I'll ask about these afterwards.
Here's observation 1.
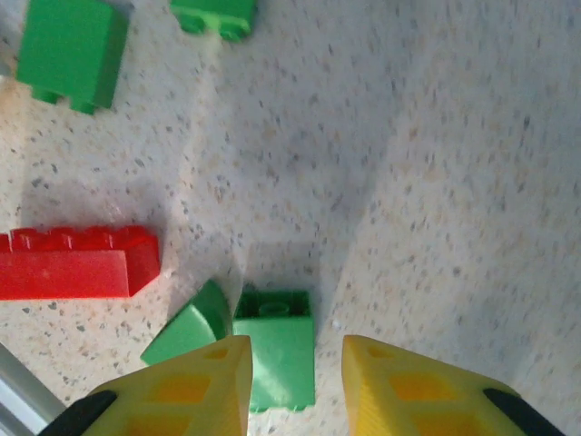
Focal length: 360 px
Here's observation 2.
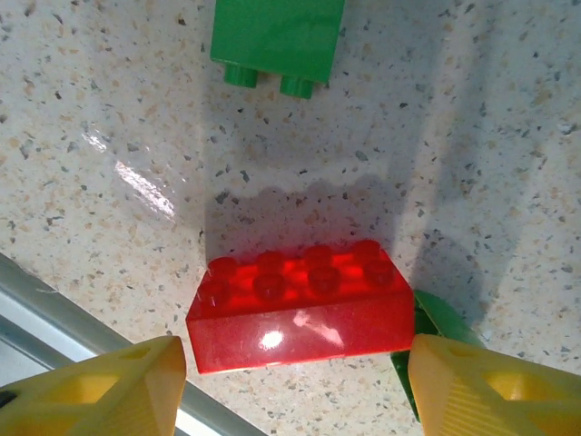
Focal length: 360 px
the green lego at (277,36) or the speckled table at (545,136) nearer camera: green lego
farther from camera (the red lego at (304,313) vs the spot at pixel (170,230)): spot at pixel (170,230)
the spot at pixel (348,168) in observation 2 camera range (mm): 117
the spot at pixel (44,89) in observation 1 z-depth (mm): 141
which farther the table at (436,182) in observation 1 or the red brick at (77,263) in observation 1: table
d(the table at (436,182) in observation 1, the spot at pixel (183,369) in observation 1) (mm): 135
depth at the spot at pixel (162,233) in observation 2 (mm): 122
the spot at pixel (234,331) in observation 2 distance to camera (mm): 99
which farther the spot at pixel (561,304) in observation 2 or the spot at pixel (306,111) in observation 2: spot at pixel (561,304) in observation 2
